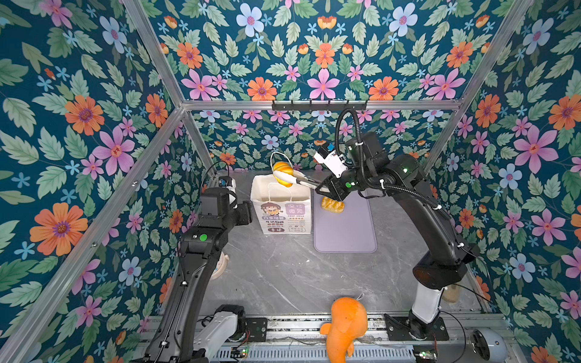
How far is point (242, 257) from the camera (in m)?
0.93
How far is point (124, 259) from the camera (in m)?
0.70
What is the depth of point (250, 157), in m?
1.19
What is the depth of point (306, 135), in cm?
108.4
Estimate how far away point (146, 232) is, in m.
0.79
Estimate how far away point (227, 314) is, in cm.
62.9
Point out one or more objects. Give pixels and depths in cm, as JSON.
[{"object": "orange plush toy", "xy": [349, 316], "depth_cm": 69.9}]
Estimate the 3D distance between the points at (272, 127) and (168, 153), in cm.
45.8
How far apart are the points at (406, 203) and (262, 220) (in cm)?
59.0
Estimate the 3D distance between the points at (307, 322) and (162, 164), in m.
0.81
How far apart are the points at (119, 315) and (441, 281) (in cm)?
89.9
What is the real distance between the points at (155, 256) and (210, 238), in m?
0.54
